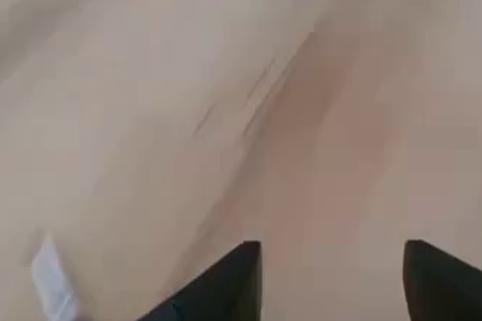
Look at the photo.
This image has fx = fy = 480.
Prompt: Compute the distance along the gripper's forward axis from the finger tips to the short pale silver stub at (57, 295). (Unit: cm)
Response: 1.8 centimeters.

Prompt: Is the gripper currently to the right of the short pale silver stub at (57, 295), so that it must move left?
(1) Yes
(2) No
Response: (1) Yes

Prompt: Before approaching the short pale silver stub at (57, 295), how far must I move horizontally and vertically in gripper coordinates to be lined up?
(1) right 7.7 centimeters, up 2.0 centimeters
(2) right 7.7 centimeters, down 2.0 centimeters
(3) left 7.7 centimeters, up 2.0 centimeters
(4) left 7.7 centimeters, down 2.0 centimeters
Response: (4) left 7.7 centimeters, down 2.0 centimeters

